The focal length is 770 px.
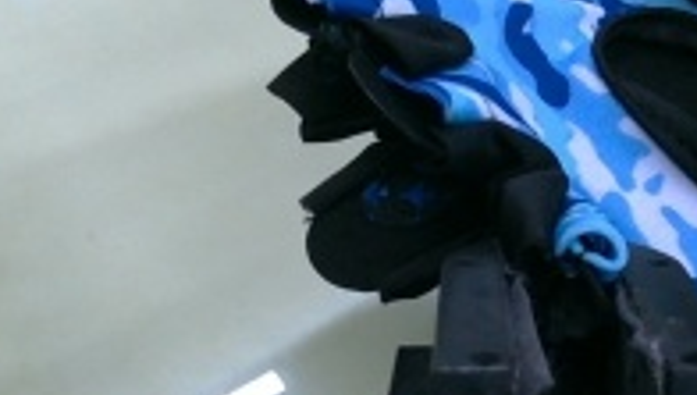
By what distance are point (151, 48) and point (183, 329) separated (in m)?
0.08

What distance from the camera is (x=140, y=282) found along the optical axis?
19.1cm

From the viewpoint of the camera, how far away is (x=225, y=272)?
194mm

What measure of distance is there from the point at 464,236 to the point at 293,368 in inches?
3.71

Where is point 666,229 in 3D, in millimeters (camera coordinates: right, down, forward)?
(51, 5, 118)

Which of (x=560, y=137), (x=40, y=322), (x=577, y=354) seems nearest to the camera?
(x=577, y=354)

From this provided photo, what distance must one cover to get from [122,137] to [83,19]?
40 mm

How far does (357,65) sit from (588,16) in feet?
0.17

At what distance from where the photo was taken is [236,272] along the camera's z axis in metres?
0.20

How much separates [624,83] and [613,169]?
0.049ft

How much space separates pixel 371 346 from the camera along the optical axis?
18.7cm

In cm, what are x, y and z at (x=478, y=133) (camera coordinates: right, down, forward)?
(1.6, -0.8, 9.6)

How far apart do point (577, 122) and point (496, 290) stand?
0.154 feet

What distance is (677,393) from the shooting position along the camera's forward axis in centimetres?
6.6

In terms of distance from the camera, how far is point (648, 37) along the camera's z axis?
0.420 feet

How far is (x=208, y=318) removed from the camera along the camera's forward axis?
0.19 m

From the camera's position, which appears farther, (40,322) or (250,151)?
(250,151)

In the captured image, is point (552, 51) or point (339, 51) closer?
point (339, 51)

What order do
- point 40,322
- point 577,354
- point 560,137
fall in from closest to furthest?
point 577,354 → point 560,137 → point 40,322

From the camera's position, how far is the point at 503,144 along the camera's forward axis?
0.315 feet

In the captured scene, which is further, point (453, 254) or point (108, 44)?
point (108, 44)

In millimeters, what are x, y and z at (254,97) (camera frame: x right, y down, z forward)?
(-24, -27, 221)

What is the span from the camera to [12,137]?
209 millimetres
